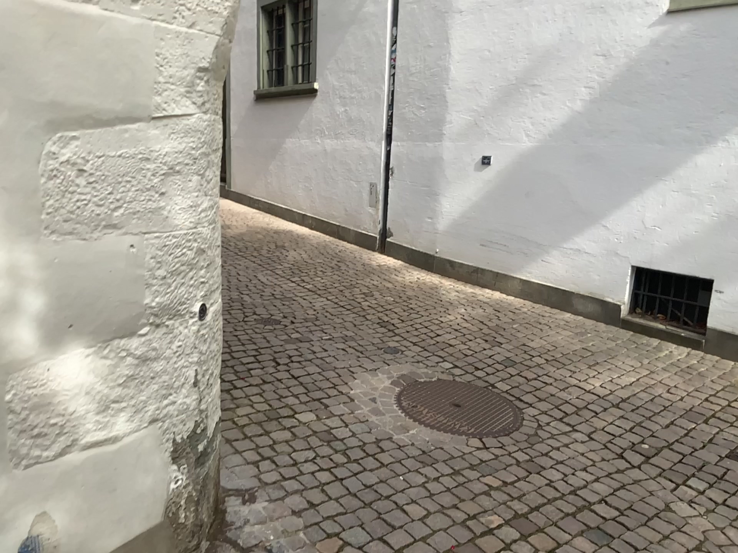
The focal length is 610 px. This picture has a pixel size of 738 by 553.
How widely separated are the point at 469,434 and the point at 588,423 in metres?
0.71

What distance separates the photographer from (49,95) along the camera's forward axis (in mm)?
1472

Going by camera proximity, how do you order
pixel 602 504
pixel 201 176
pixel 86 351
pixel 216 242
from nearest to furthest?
1. pixel 86 351
2. pixel 201 176
3. pixel 216 242
4. pixel 602 504

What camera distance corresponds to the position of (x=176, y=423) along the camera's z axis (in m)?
2.01

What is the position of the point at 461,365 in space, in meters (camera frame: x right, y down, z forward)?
(0.65, 0.58, 4.02)

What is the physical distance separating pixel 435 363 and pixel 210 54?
2.68 meters

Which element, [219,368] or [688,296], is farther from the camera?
[688,296]

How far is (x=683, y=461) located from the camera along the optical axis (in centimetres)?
302

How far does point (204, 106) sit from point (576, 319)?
3820 millimetres

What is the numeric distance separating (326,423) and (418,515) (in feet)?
2.65

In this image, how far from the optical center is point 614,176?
15.7ft

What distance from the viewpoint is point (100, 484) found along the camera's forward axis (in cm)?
179

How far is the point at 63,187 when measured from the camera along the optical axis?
5.06 feet

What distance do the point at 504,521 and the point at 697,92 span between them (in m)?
3.40

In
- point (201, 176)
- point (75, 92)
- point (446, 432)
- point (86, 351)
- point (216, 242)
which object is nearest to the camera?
point (75, 92)

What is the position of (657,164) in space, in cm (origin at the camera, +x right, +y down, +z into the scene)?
(218, -83, 452)

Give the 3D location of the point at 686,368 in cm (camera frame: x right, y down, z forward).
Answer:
(212, 60, 402)

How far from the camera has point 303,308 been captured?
4.83m

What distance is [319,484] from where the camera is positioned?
257 cm

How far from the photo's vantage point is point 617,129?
472 cm

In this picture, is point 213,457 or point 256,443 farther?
point 256,443

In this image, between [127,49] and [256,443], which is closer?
[127,49]

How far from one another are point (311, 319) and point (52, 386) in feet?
9.86
